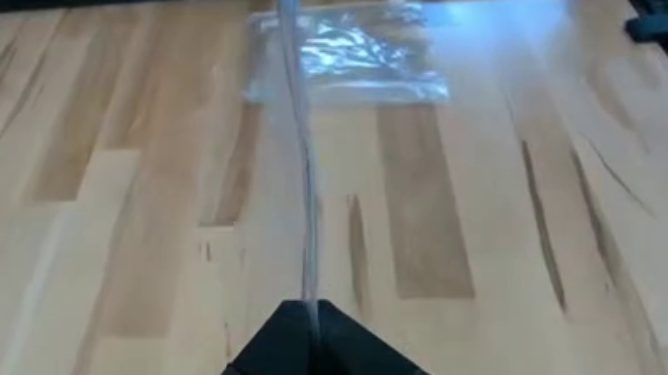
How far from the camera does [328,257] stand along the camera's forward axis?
340 millimetres

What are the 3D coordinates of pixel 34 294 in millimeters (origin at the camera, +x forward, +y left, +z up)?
(317, 188, -67)

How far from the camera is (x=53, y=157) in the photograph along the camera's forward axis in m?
0.40

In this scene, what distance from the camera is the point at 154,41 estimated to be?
0.51m

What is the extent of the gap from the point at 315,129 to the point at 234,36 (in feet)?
0.51

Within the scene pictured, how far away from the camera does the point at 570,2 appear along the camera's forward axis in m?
0.54

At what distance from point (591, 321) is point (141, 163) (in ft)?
1.02

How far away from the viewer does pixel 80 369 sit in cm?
28.4

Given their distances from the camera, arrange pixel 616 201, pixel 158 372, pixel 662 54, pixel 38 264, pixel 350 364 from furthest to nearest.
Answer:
1. pixel 662 54
2. pixel 616 201
3. pixel 38 264
4. pixel 158 372
5. pixel 350 364

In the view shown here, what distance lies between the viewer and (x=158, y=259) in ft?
1.11

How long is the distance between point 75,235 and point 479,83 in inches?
12.88

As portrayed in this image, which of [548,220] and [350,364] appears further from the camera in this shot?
[548,220]

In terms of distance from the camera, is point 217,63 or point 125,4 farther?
point 125,4

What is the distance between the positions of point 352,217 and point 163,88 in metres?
0.21

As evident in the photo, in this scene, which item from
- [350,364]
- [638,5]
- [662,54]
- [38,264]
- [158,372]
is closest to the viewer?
[350,364]

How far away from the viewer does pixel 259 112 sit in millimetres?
437

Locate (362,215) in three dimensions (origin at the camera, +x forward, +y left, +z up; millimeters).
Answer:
(363, -17, -19)

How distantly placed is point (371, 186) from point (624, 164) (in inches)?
6.63

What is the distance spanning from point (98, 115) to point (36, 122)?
5.4 centimetres

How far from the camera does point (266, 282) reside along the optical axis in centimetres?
32.6

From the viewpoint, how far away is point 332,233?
1.156 feet

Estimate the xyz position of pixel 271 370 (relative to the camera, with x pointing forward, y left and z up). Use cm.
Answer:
(7.1, 0.8, -2.4)
